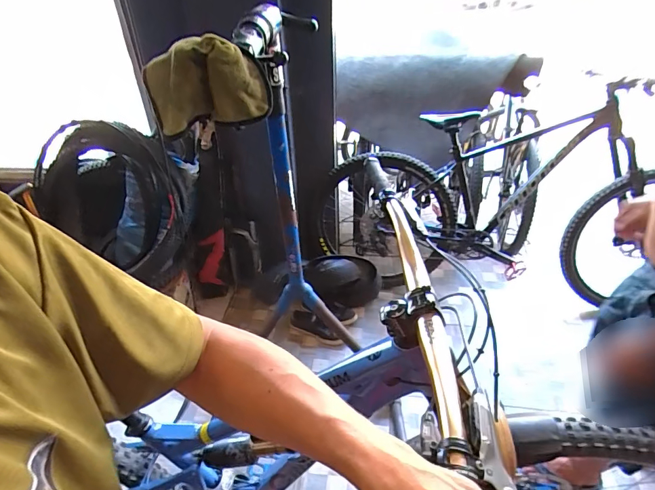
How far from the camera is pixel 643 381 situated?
2.429ft

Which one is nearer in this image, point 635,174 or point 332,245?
point 635,174

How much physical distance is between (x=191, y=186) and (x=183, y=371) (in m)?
1.519

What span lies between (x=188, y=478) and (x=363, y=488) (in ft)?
2.172

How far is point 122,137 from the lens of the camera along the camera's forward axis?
1582 millimetres

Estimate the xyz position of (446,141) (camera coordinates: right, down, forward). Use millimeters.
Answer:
(522, -455, 1781)

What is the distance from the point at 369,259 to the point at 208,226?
2.590 ft

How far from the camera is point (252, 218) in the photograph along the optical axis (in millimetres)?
1799

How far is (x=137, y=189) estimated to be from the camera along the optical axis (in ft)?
5.475

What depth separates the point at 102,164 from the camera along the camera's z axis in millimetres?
1901

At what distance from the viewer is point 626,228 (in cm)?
101.9

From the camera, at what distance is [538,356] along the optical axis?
1739 millimetres

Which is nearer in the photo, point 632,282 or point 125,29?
point 632,282

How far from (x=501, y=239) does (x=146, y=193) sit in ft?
6.028

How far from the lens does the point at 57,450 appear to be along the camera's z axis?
0.225 metres

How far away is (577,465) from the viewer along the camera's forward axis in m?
1.241

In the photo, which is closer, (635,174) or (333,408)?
(333,408)

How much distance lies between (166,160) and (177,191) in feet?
0.449

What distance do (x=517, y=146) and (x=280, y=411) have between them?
225.7 centimetres

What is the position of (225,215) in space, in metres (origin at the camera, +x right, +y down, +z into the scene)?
(-0.459, -0.131, 1.846)

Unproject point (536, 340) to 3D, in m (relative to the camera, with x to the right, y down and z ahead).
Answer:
(0.937, 0.430, 1.813)

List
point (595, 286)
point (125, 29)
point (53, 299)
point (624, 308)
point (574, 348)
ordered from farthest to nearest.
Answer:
point (595, 286) > point (574, 348) > point (125, 29) > point (624, 308) > point (53, 299)

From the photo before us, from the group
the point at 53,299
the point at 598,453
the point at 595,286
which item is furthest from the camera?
the point at 595,286
